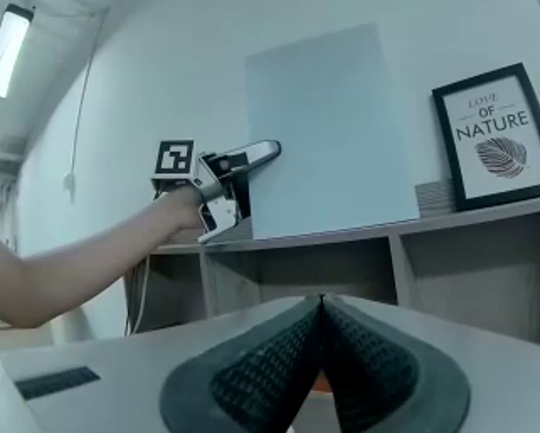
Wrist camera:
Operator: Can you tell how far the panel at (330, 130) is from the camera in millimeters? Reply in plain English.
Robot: The z-distance from the camera to the panel at (330, 130) is 343 mm.
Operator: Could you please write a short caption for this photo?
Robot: Arm with a hand-held gripper by a pale board
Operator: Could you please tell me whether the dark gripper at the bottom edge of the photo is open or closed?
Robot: Closed, with its tips together
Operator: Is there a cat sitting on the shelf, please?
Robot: No
